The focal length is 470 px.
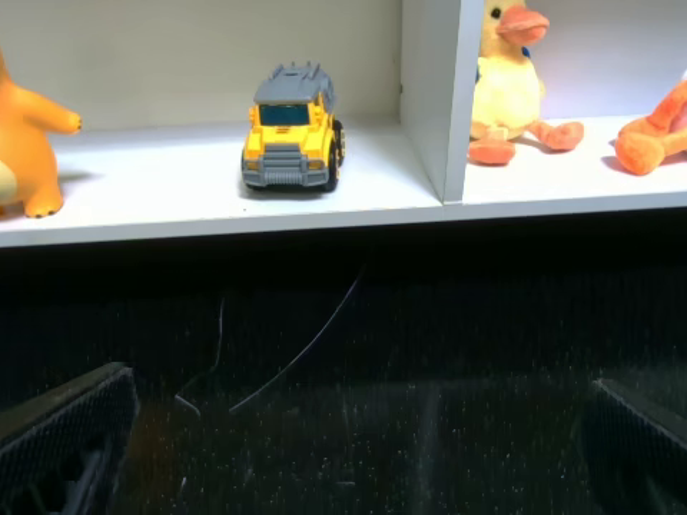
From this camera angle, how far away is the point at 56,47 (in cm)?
40.7

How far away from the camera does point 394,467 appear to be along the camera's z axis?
0.816ft

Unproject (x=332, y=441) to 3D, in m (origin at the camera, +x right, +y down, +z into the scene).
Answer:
(-0.006, 0.105, 0.263)

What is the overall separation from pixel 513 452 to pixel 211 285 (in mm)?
262

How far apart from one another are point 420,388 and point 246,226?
0.151 metres

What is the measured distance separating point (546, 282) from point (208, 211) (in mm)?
272

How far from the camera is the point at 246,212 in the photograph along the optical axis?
30.0 cm

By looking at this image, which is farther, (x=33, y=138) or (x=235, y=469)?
(x=33, y=138)

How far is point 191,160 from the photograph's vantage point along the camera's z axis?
0.374 m

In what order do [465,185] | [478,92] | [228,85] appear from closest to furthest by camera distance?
[465,185] → [478,92] → [228,85]

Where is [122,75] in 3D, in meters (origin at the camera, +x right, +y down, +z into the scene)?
(-0.205, -0.169, 0.424)

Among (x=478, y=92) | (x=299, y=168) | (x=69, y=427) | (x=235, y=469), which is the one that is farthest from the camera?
(x=478, y=92)

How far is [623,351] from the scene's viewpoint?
31.7 cm

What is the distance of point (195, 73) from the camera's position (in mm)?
426

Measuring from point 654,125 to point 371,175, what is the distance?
215 mm

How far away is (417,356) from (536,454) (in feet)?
0.305

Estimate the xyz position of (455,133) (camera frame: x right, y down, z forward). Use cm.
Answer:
(6.9, -7.6, 28.5)

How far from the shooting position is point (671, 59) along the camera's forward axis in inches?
16.57

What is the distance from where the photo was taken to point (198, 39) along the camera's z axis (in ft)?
1.345

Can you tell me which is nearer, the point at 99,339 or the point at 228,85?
the point at 99,339

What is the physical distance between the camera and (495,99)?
362 millimetres

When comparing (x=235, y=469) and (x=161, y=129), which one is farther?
(x=161, y=129)

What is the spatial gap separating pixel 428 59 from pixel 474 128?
0.072 metres
